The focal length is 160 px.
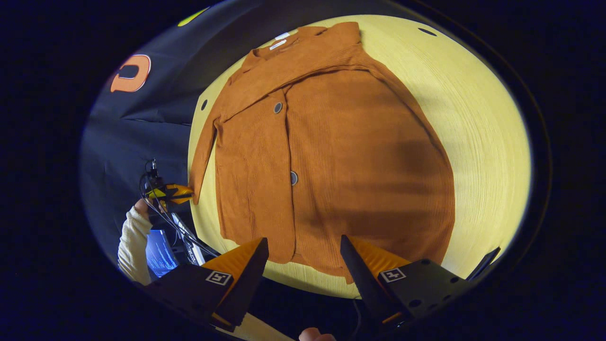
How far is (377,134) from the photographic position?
16.2cm

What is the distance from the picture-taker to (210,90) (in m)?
0.482

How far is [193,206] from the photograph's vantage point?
512 millimetres

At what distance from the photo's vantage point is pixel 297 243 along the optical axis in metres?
0.216

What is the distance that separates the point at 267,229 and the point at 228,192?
0.477 feet

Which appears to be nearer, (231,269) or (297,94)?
(231,269)

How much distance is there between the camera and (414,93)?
13.6cm

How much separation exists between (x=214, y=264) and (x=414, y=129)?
0.242m

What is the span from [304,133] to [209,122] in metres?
0.369

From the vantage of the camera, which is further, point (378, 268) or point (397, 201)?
point (397, 201)

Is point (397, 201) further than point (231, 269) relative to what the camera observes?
Yes

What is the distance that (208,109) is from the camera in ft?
1.497

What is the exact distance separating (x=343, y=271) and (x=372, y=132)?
21.1 centimetres

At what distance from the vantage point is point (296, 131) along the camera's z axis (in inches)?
8.63

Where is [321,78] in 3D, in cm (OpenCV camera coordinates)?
(3.0, -17.7, 20.2)

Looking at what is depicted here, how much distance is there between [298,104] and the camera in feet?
0.725

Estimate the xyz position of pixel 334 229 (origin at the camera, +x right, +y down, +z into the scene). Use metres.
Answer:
(0.040, 0.082, 0.182)

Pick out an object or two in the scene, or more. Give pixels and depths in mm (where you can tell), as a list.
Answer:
- orange button-front cardigan (332, 157): 191 mm
- lit screen (158, 253)
- yellow wooden table (482, 142)
